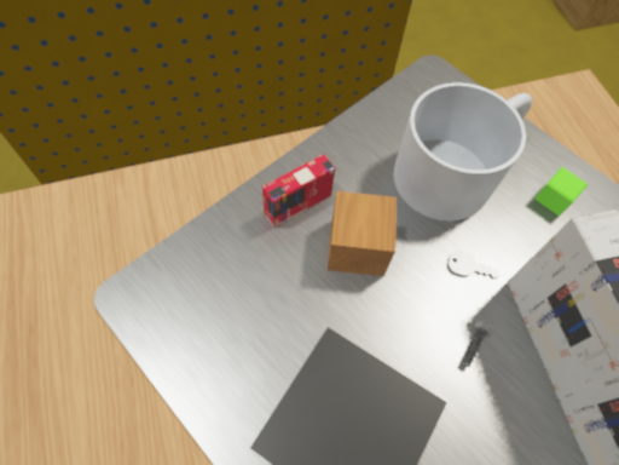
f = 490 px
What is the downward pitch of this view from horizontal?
62°.
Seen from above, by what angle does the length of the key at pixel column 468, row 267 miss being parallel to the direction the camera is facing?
76°.
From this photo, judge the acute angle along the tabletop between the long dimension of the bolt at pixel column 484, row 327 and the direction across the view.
58°.
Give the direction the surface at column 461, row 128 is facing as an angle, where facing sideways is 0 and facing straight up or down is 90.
1°.
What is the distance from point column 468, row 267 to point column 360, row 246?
9 cm.
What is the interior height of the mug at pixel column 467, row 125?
6 cm.
